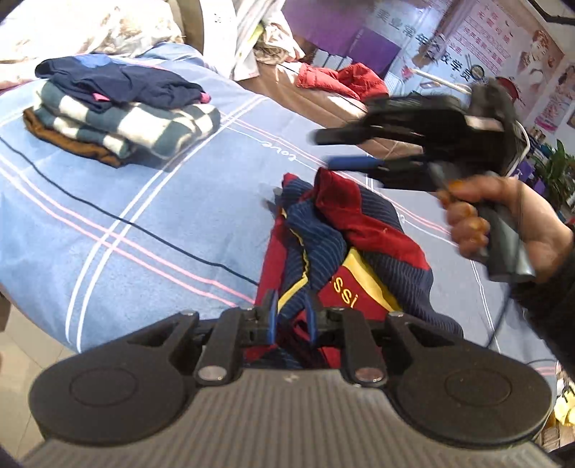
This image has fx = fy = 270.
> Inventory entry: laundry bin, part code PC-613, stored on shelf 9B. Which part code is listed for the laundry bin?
PC-613
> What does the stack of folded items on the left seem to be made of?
Fabric
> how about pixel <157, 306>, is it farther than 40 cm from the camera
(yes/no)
No
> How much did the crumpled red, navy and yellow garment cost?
The photo gives no way to tell what that garment cost.
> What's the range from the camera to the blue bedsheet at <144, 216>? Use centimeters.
24.6 cm
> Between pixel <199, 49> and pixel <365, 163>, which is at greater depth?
Pixel <199, 49>
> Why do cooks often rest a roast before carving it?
Resting lets the juices settle back into the meat, so less runs out when it is cut.
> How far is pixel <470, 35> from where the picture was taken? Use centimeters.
238.3 cm
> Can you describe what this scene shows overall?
A black gripper reaches over a bed covered in a light blue striped sheet, where a crumpled red, navy and yellow garment lies. A small pile of folded cloth sits to the left, and a person's hand holds another dark, blurred device on the right. Patterned fabric and leafy plants can be seen in the background.
